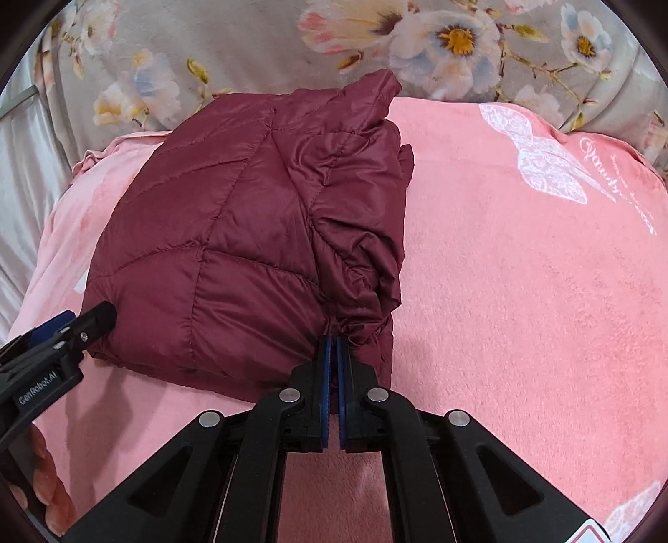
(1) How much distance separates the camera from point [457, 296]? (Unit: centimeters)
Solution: Maybe 15.5 cm.
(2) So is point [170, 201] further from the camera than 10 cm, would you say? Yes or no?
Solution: Yes.
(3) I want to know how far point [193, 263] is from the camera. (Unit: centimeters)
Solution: Roughly 10.3 cm.
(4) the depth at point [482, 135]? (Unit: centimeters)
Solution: 30.5 cm, roughly.
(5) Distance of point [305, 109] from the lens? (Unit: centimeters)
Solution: 15.7 cm from the camera.
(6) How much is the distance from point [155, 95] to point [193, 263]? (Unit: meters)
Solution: My estimate is 0.564 m.
